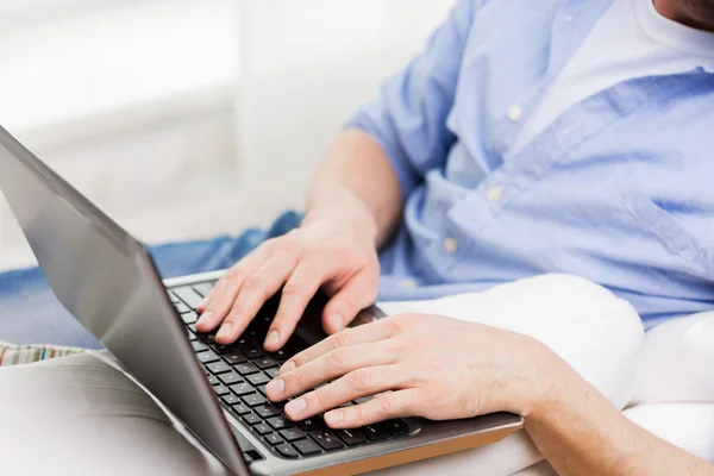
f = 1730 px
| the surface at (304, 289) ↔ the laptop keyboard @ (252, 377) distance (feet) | 0.4 |
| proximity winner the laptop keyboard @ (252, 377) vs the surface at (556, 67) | laptop keyboard @ (252, 377) |
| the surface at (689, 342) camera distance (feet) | 4.6 |
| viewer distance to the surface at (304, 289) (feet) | 4.6 |
